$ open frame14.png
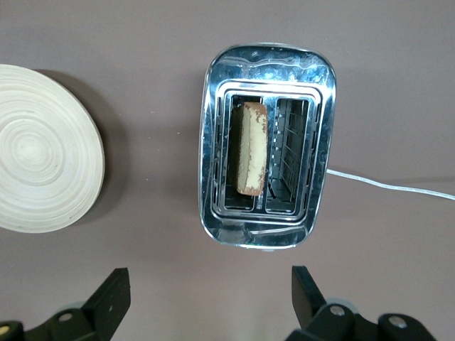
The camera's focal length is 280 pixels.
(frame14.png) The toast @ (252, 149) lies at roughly 28.2 centimeters from the camera.
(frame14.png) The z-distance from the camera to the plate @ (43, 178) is 51.8 centimeters.
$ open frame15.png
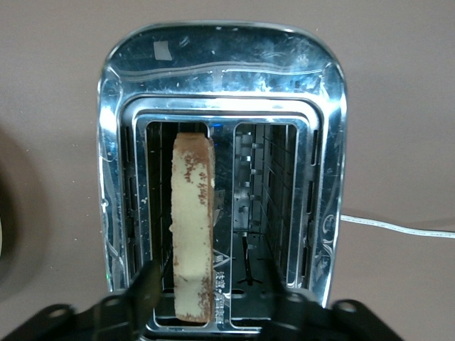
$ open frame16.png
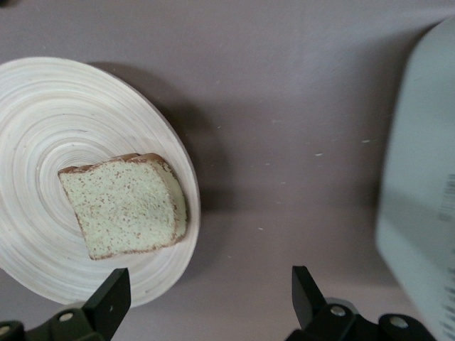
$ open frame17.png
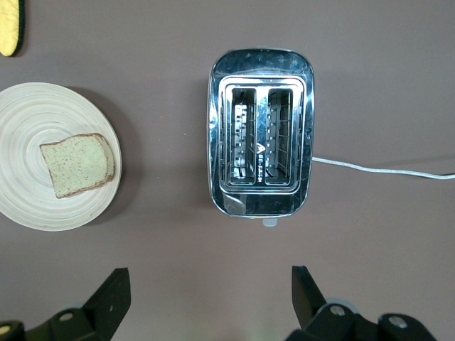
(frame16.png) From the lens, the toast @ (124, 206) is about 30.8 centimeters away.
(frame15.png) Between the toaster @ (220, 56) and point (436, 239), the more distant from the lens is point (436, 239).
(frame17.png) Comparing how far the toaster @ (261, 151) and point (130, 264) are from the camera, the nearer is the toaster @ (261, 151).
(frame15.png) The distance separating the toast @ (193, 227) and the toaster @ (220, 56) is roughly 9.3 centimeters.
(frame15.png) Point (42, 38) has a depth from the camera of 31.6 centimeters.
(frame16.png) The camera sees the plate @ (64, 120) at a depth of 30.5 centimeters.
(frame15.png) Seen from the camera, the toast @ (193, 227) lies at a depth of 12.7 centimeters.
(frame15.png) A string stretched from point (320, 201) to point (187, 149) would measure 9.3 centimeters.
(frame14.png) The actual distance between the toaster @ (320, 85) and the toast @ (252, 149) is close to 10.9 centimeters.
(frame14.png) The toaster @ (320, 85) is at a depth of 30.6 centimeters.
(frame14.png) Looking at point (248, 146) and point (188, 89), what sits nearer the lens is point (248, 146).
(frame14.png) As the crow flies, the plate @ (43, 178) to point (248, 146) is 44.3 centimeters.
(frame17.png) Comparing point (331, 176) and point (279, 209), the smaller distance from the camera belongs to point (279, 209).
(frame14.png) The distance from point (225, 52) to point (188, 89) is 19.5 centimeters.
